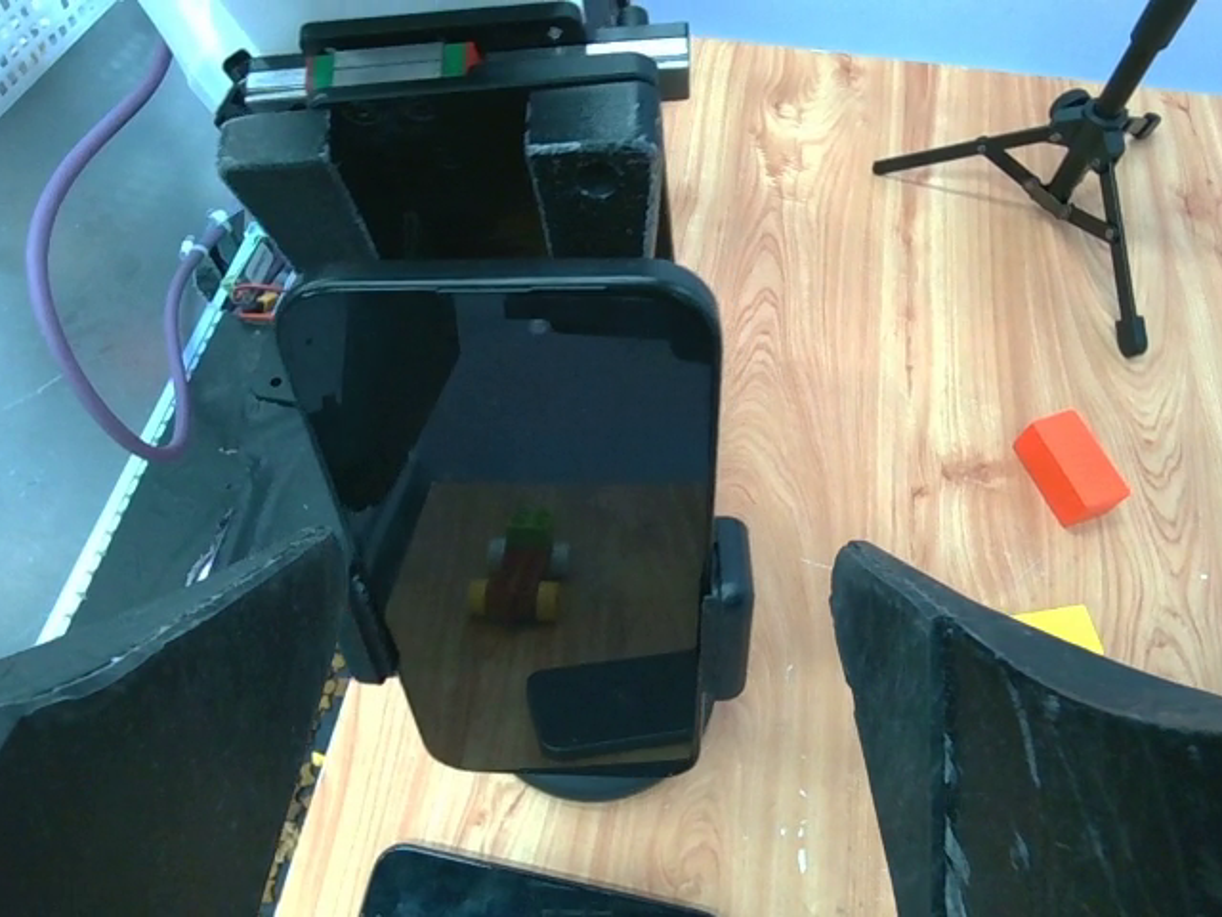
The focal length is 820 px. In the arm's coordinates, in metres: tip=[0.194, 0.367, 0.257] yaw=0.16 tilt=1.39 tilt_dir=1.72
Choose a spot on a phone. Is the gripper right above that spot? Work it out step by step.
Phone: pixel (505, 383)
Going straight down, the gripper lands at: (585, 567)
Offset right in the image ≈ -0.013 m
Offset up in the image ≈ 0.018 m
Image right, in the arm's axes = (cos(yaw), sin(yaw)) = (cos(0.16), sin(0.16)) = (0.987, 0.159)
Image up, in the arm's axes = (-sin(yaw), cos(yaw)) = (-0.159, 0.987)
Move = offset right × image right + offset up × image up = -0.013 × (0.987, 0.159) + 0.018 × (-0.159, 0.987) = (-0.016, 0.016) m
Goal = tip + move = (0.194, 0.367) + (-0.016, 0.016) = (0.178, 0.383) m
Distance to move = √((-0.016)² + 0.016²) = 0.023 m
Lined up (within 0.02 m)? 0.023 ≥ 0.02, so no
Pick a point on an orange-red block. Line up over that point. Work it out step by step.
Orange-red block: pixel (1068, 463)
Going straight down, the gripper lands at: (585, 567)
Offset right in the image ≈ 0.231 m
Offset up in the image ≈ 0.134 m
Image right, in the arm's axes = (cos(yaw), sin(yaw)) = (cos(0.16), sin(0.16)) = (0.987, 0.159)
Image up, in the arm's axes = (-sin(yaw), cos(yaw)) = (-0.159, 0.987)
Move = offset right × image right + offset up × image up = 0.231 × (0.987, 0.159) + 0.134 × (-0.159, 0.987) = (0.207, 0.169) m
Goal = tip + move = (0.194, 0.367) + (0.207, 0.169) = (0.401, 0.536) m
Distance to move = √(0.207² + 0.169²) = 0.267 m
Already lined up (within 0.02 m)? 0.267 ≥ 0.02, so no
